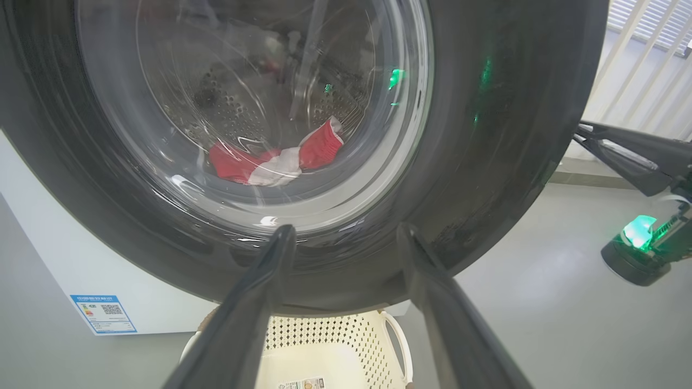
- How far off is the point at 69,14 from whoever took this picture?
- 20.5 cm
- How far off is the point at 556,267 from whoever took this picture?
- 85.3 cm
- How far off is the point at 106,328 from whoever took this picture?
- 43.7 cm
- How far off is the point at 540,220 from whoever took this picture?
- 109.3 cm
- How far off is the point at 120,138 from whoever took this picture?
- 26.7 cm
